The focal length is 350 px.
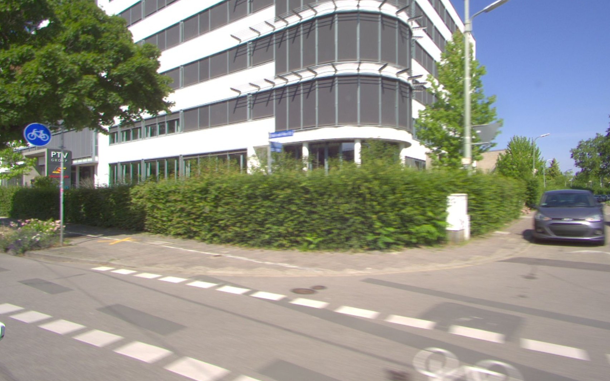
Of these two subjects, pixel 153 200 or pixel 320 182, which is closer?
pixel 320 182

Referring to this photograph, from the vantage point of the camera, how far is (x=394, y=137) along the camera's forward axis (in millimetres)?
18858

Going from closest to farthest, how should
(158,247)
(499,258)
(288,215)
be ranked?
(499,258) < (288,215) < (158,247)

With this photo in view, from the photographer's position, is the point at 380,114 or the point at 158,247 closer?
the point at 158,247

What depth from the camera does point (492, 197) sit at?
14.6 meters

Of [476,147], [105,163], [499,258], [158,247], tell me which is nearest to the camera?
[499,258]

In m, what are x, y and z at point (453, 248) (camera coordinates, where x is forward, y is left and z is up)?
(9.37, -4.00, -1.49)

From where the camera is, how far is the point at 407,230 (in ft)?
31.2

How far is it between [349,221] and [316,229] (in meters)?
0.84

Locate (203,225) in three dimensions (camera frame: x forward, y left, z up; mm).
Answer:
(10520, 3024, -1008)

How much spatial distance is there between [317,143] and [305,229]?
34.0 feet

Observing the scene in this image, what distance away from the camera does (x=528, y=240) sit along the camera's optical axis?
10450mm

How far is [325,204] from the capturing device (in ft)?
28.4

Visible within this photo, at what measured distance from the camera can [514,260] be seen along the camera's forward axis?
24.5ft

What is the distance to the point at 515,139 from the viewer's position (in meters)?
67.3

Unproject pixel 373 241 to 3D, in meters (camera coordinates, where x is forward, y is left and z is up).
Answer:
(9.16, -1.80, -1.29)

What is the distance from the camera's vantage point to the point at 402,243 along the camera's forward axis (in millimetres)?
9526

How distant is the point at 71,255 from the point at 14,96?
4.30 m

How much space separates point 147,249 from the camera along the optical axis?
9.26 metres

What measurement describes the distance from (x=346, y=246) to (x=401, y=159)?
19.8 m

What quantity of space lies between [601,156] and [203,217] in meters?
87.6

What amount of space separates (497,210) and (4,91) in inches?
738

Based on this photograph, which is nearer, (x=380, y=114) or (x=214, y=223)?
(x=214, y=223)
